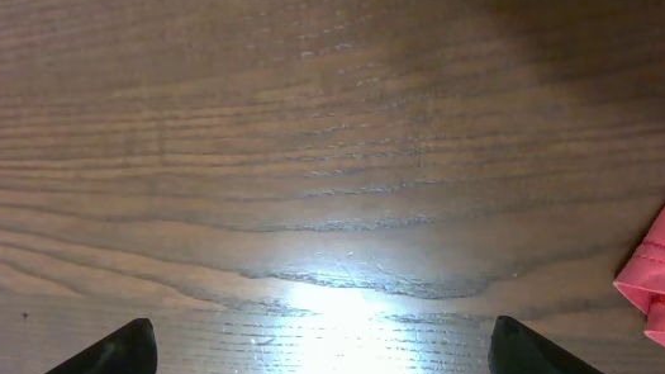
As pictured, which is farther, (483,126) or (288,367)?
(288,367)

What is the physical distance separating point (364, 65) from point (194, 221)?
124 mm

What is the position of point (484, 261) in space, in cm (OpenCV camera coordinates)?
(7.0, 3.4, 18.9)

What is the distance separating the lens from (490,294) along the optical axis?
0.625 ft

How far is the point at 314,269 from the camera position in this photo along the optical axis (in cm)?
21.3

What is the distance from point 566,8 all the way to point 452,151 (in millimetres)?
71

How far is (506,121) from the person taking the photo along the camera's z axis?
17.9cm

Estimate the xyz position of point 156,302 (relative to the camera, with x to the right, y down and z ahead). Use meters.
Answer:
(-0.107, 0.070, 0.244)

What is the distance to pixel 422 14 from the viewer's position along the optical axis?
182mm

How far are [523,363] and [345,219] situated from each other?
13.6 centimetres

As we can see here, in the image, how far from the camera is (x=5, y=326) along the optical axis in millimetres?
284

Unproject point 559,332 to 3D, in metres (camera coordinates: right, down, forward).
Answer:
(0.102, 0.066, 0.185)

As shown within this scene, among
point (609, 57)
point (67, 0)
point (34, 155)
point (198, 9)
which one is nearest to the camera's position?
point (609, 57)

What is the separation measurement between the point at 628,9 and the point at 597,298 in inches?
4.64

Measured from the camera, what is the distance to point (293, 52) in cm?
20.0

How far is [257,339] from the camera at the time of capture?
22.8 centimetres

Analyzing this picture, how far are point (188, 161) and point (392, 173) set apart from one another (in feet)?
0.366

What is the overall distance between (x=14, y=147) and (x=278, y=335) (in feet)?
0.680

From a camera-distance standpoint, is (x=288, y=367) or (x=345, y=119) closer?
(x=345, y=119)

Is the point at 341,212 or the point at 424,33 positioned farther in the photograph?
the point at 341,212

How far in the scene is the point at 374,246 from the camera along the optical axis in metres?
0.202

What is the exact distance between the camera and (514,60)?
0.175m

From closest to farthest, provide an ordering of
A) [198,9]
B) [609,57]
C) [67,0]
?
[609,57] → [198,9] → [67,0]
